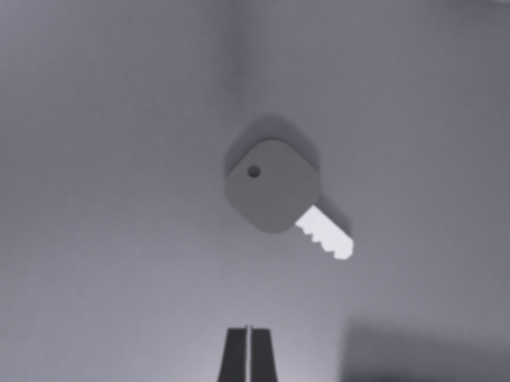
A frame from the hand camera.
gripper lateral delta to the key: 0.01 m right
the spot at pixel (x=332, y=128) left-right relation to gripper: right
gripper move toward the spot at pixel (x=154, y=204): 0.03 m left, 0.03 m up, 0.03 m forward
